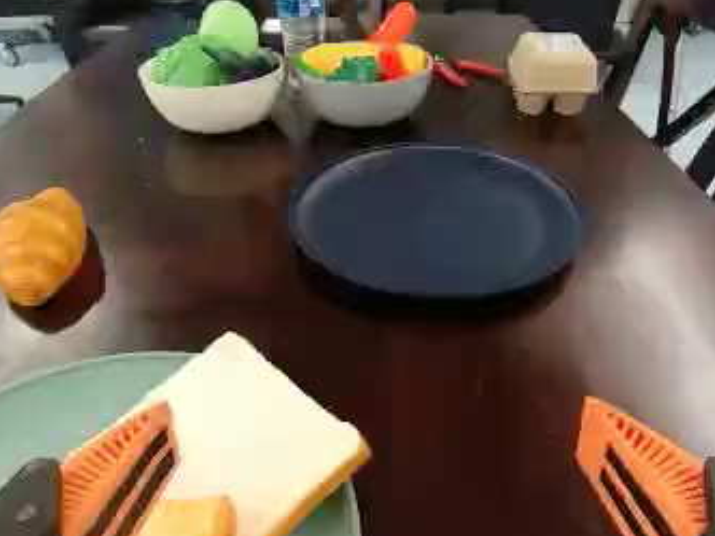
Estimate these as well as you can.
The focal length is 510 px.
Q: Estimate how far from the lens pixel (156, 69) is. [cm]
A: Maybe 59.3 cm.
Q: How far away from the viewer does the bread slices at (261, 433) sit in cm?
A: Close to 23.9 cm.
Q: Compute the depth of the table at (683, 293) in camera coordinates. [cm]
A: The camera is 36.6 cm from the table at (683, 293).
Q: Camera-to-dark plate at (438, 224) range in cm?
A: 44.5 cm from the camera.
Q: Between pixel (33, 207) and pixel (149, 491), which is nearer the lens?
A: It's pixel (149, 491).
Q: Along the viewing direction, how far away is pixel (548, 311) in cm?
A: It's about 35.6 cm away.
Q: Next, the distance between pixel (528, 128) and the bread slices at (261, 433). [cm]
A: I get 52.1 cm.
